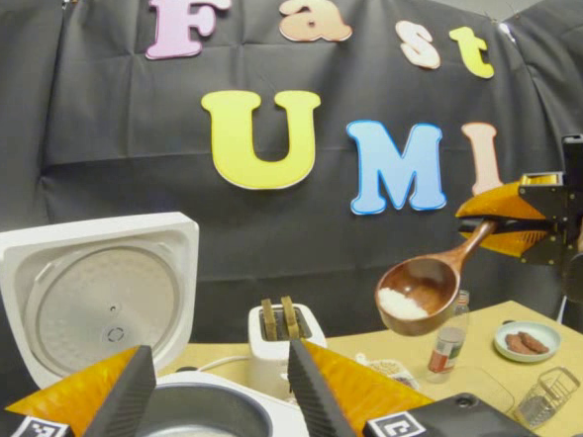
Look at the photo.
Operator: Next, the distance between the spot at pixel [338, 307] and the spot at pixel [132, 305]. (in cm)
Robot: Around 78.8 cm.
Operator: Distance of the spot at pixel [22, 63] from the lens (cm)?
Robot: Approximately 59.6 cm.
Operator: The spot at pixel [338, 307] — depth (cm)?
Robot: The depth is 101.5 cm.
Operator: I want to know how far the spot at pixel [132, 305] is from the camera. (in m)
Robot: That's 0.347 m.
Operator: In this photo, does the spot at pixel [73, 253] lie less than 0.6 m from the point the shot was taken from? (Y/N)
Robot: Y
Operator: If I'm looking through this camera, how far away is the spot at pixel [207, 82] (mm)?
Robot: It's roughly 882 mm from the lens.
